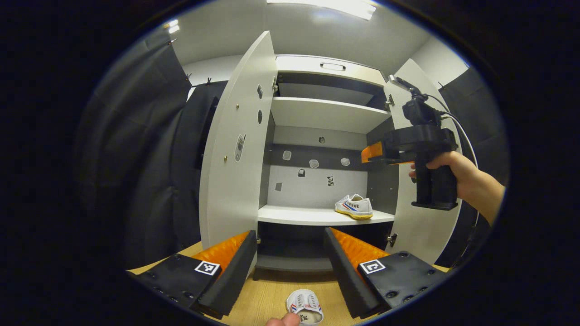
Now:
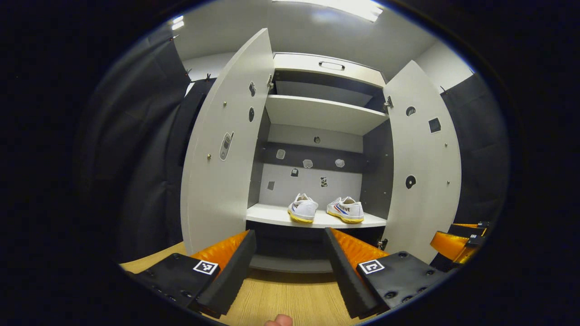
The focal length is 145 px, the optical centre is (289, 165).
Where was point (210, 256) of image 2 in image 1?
on the gripper
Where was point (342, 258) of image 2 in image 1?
on the gripper
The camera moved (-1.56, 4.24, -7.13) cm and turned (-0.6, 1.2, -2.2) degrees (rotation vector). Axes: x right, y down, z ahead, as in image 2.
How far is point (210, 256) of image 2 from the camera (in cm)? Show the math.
Match in image 1: it moves with the camera, so can't triangulate
Depth by eye ≈ 8.0 cm
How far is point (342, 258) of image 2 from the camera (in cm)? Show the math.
Match in image 1: it moves with the camera, so can't triangulate
Depth by eye ≈ 8.3 cm
